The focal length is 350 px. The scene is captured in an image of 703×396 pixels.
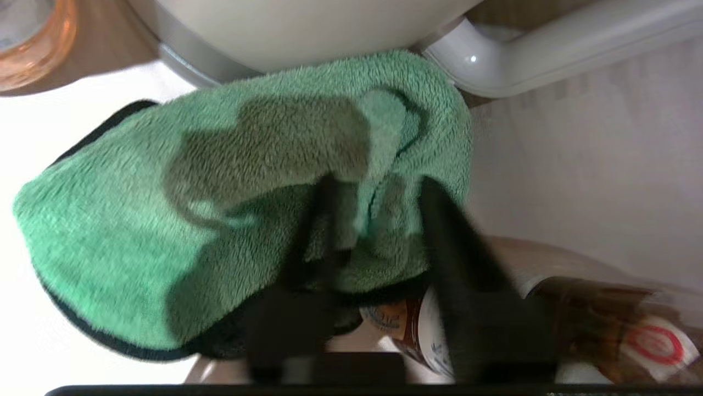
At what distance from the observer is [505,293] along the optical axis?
0.08 meters

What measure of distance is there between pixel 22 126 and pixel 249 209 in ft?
0.33

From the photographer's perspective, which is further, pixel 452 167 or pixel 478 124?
pixel 478 124

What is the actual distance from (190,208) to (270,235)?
30 millimetres

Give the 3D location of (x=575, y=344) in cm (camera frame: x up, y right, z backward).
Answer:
(-4.9, 7.5, -11.7)

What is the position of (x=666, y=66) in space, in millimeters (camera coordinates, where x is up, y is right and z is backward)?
(49, 115, -128)

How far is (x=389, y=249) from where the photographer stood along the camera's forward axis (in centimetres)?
15.3

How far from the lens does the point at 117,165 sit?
0.12 metres

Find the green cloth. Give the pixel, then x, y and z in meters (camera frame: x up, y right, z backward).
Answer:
(219, 220), at (-0.008, -0.049, -0.132)

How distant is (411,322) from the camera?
180mm

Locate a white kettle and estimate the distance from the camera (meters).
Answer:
(308, 27), 0.114 meters

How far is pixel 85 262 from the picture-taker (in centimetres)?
12.9

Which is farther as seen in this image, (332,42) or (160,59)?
(160,59)

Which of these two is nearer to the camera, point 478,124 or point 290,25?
point 290,25

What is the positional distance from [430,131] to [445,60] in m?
0.04

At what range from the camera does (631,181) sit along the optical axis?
153 mm

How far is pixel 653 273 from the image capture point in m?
0.16

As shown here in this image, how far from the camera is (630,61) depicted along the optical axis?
5.33 inches

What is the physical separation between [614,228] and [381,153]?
123mm
